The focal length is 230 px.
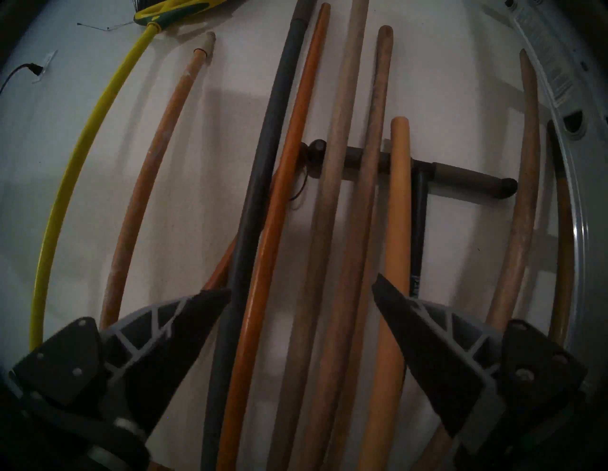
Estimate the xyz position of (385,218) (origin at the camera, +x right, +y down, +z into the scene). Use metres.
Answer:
(0.147, -0.022, 0.395)

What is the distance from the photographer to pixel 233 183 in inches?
15.69

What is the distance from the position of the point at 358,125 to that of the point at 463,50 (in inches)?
13.86

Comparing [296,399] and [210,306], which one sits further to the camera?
[296,399]

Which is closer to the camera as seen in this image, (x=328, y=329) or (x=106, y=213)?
(x=328, y=329)

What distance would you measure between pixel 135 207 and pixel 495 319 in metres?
0.504

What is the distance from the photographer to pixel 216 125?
406 mm

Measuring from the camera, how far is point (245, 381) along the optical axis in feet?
0.755

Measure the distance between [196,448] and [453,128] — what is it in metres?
0.804

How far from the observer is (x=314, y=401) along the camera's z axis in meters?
0.241

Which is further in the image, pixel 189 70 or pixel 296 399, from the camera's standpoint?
pixel 189 70

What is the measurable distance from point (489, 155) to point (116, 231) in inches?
28.93

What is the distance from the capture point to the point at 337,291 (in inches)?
10.83

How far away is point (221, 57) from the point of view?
0.416 metres

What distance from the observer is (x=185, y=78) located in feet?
1.188

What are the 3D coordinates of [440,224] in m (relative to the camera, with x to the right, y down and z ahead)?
(0.252, -0.011, 0.398)

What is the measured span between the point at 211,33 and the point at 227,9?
10.1 cm

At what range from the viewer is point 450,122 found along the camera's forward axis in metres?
0.412

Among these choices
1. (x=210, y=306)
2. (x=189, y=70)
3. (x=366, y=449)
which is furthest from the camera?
(x=189, y=70)

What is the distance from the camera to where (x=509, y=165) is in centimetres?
40.7

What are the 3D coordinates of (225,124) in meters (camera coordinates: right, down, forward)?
(-0.137, -0.194, 0.406)

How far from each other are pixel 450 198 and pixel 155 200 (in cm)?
53.7

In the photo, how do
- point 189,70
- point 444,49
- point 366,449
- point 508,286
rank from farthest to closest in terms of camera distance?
point 444,49, point 189,70, point 508,286, point 366,449
